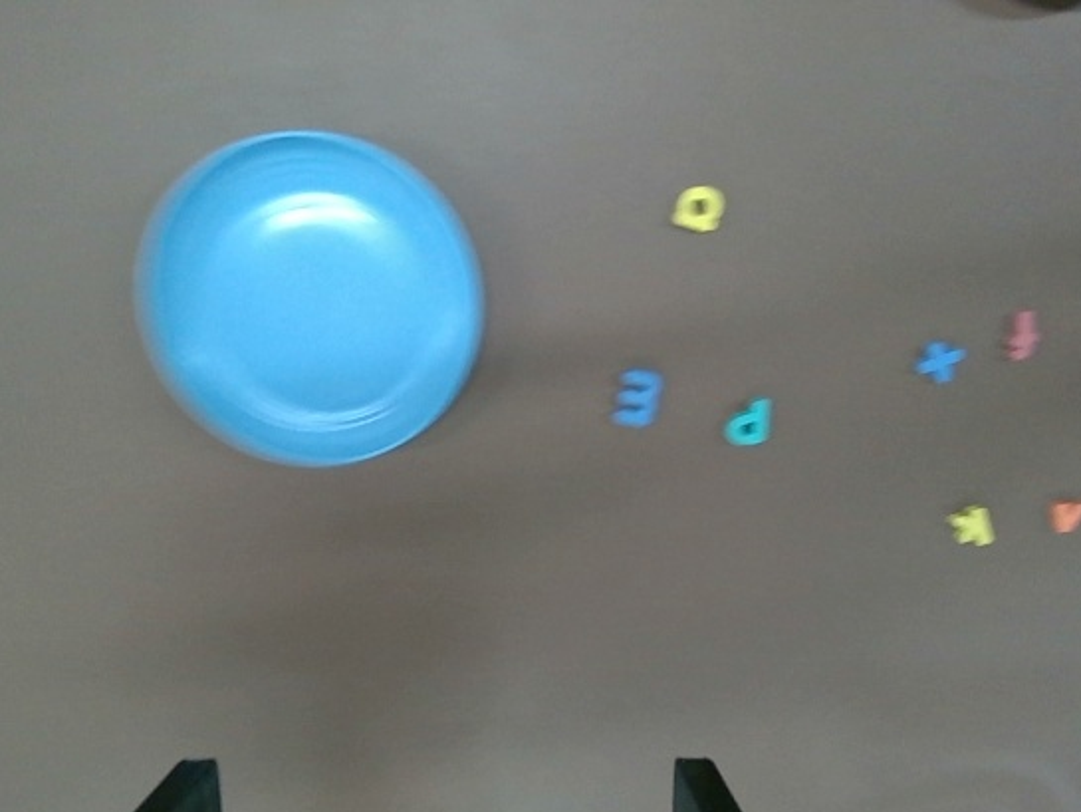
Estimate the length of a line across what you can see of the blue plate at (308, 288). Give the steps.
Physical span ≈ 19.8 cm
Edge pixels: (309, 132), (309, 463)
Apparent span = 463 - 132 = 331 px
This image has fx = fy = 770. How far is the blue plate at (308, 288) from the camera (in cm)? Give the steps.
Distance from the camera = focal length × physical span / apparent span = 770 × 19.8 / 331 = 46.1 cm
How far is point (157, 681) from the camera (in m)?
0.574
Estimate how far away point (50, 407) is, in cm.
49.7
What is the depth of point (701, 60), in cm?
45.7
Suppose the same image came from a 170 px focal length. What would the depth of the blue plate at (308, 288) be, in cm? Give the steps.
Distance from the camera = focal length × physical span / apparent span = 170 × 19.8 / 331 = 10.2 cm
